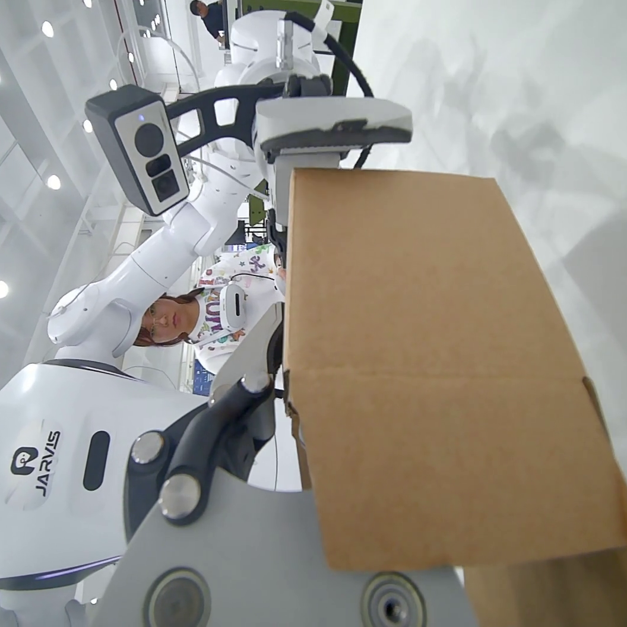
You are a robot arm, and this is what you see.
> So how long's the cardboard @ [443, 404] (inches)?
4.4 inches.
> How far into the scene is the cardboard @ [443, 404], counting from the camera (inches)?
2.4 inches.
